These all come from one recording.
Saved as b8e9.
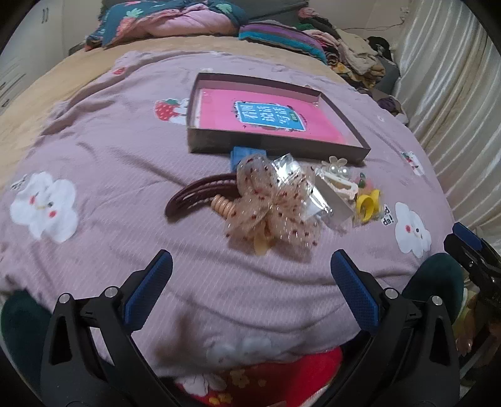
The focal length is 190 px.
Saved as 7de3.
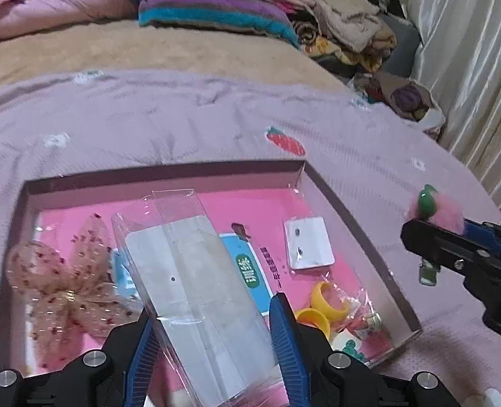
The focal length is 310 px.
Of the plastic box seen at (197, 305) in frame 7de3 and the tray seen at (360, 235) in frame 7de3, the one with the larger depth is the tray.
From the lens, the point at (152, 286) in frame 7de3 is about 96 mm away.
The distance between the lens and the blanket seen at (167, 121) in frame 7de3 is 399 mm.
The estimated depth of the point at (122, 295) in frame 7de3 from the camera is 207 mm.
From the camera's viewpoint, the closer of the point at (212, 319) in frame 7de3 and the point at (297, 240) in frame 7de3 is the point at (212, 319) in frame 7de3.
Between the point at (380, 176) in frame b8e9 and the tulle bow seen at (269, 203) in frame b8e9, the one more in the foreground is the tulle bow seen at (269, 203) in frame b8e9.
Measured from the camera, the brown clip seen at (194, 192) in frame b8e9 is 186 mm away.
